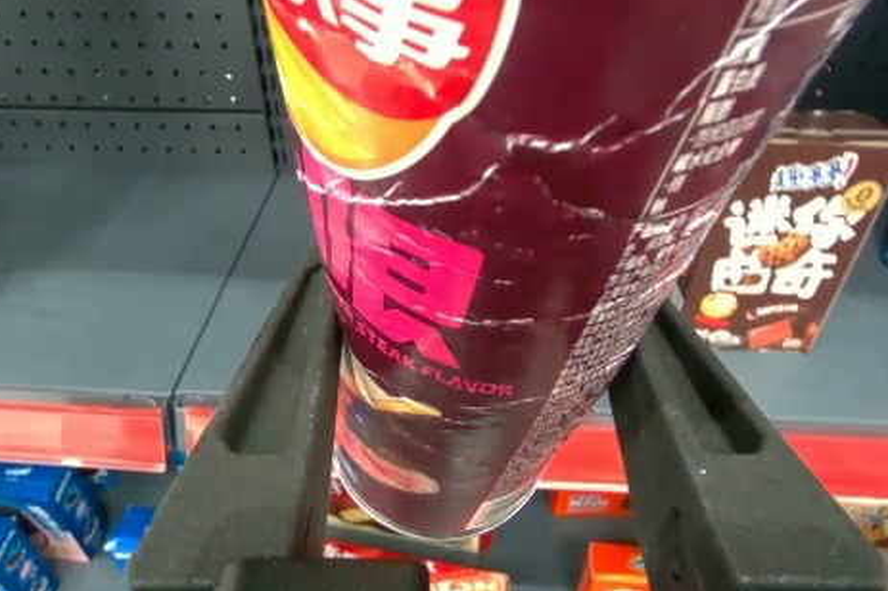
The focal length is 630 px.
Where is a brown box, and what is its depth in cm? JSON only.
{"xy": [781, 246], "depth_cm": 35.8}
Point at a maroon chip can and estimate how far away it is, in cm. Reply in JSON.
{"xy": [541, 83], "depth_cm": 4.9}
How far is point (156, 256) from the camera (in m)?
0.491
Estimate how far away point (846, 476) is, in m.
0.363
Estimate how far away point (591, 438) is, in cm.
35.4
